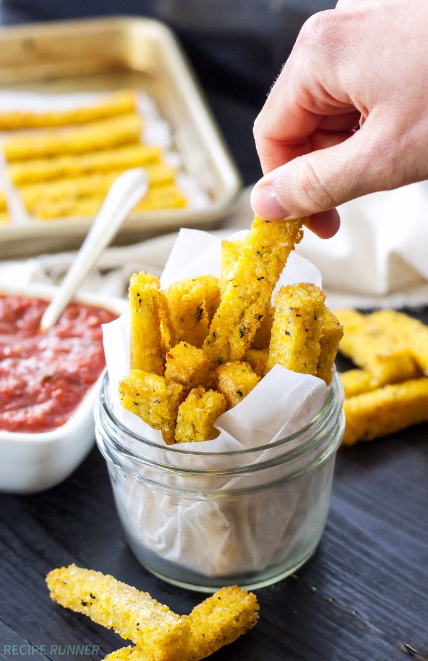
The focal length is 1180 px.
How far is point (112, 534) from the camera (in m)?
0.474
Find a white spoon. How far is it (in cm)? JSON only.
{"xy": [99, 238], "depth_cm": 55.7}
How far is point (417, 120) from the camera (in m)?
0.369
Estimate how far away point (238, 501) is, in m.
0.414
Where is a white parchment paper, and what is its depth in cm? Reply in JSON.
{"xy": [238, 428], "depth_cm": 40.1}
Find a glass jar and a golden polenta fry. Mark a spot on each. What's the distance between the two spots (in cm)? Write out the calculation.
Glass jar: pixel (223, 501), depth ≈ 41.3 cm
Golden polenta fry: pixel (89, 185), depth ≈ 73.5 cm
Gap in the image plane ≈ 17.0 cm
Depth gap = 73.5 − 41.3 = 32.2 cm
Distance = √(gap in the image plane² + depth gap²) = √(17.0² + 32.2²) = 36.4 cm
